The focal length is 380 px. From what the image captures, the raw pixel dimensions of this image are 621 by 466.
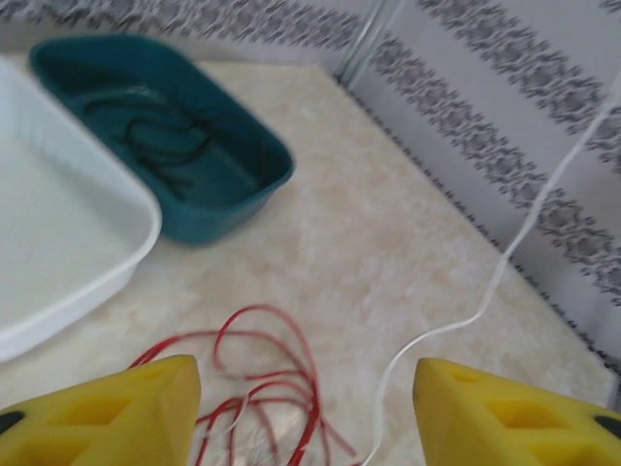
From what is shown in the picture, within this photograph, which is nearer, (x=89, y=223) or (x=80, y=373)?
(x=80, y=373)

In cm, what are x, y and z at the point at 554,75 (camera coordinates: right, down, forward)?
(37.0, -23.8, 55.7)

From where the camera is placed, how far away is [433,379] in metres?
0.08

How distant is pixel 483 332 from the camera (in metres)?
0.47

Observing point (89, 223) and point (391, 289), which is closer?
point (89, 223)

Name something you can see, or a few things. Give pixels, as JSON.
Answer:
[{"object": "white cable", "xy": [485, 301]}, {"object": "red cables", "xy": [281, 374]}]

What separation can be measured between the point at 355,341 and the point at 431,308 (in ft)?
0.42

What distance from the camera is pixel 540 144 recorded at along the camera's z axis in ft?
1.94

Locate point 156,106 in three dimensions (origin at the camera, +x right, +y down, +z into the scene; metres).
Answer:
(-0.175, -0.154, 0.451)

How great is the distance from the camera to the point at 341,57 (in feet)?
2.50

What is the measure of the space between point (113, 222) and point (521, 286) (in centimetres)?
55.4

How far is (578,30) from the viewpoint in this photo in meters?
0.53

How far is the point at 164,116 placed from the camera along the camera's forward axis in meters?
0.45

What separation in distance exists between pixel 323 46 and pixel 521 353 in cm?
59.9

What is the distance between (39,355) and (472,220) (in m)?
0.67

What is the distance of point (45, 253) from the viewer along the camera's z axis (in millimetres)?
292

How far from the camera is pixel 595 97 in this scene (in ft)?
1.75

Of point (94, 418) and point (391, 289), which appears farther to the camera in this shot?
point (391, 289)
